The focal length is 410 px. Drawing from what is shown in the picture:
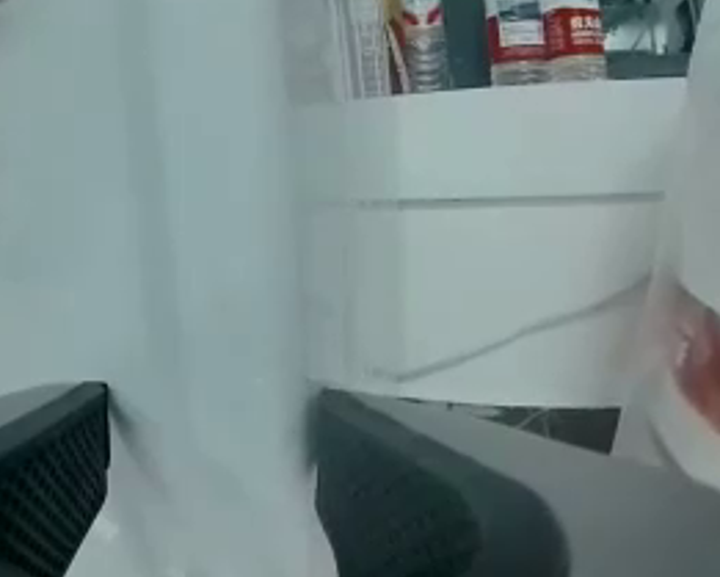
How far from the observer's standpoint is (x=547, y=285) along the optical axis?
1.228 feet

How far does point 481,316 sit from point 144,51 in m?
0.359

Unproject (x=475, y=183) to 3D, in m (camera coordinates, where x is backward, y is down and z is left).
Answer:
(-0.358, -0.084, -0.100)

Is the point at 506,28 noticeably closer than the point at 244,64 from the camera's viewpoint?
No

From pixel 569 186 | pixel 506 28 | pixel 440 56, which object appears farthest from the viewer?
pixel 440 56

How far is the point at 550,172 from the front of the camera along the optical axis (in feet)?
1.134

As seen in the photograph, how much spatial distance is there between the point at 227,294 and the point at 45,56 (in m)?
0.084

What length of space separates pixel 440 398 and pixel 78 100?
401mm

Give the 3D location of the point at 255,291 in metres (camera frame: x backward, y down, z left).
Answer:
(-0.097, 0.001, 0.024)

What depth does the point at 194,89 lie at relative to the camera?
82 millimetres

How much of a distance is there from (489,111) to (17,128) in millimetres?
343

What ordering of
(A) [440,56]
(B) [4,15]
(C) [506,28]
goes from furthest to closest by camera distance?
1. (A) [440,56]
2. (C) [506,28]
3. (B) [4,15]

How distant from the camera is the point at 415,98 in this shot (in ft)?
1.127

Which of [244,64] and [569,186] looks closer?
[244,64]

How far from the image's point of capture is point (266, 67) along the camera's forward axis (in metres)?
0.082

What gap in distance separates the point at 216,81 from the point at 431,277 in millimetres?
322

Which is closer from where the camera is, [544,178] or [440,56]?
[544,178]

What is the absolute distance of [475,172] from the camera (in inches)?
13.98

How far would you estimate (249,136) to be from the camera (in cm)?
8.6

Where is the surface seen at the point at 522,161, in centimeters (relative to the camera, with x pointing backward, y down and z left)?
(-34.7, -9.8, -13.8)

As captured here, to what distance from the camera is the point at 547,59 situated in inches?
16.29

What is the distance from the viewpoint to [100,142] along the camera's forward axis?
0.086 metres

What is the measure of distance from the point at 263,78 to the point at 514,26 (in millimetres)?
436
